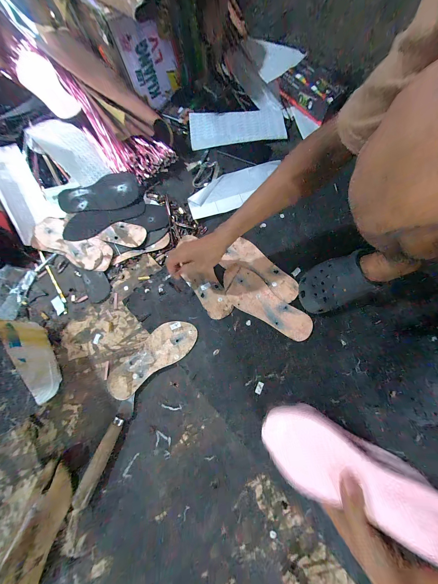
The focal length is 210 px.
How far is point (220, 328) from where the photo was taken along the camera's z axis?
488 millimetres

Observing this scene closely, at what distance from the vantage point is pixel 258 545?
0.40 metres

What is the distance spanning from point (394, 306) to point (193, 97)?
2.989ft

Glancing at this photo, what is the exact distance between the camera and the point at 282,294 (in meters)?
0.50

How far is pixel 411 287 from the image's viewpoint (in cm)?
40.3

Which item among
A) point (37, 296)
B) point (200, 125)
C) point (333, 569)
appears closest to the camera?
point (333, 569)

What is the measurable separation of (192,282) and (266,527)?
0.52 meters

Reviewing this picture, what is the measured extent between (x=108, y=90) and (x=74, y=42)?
1.037 ft

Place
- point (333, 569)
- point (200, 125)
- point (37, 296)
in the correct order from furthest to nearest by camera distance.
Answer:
point (200, 125) → point (37, 296) → point (333, 569)

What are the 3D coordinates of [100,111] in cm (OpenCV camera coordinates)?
(-31.9, -48.9, 55.8)

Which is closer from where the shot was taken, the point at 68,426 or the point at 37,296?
the point at 68,426

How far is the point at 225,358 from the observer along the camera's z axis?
0.48 metres

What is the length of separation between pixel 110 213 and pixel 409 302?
74.3 cm

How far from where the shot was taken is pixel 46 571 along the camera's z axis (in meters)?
0.39

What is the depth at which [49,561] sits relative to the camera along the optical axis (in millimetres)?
395

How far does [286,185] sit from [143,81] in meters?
0.61

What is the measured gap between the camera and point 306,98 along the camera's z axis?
1.987 feet

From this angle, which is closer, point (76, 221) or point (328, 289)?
point (328, 289)

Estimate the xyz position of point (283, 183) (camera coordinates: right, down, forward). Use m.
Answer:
(0.113, -0.188, 0.360)

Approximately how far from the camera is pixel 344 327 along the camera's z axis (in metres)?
0.46

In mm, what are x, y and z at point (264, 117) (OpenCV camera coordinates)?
(143, -547, 648)

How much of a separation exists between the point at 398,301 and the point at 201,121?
28.33 inches

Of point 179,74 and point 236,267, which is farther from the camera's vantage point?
point 179,74
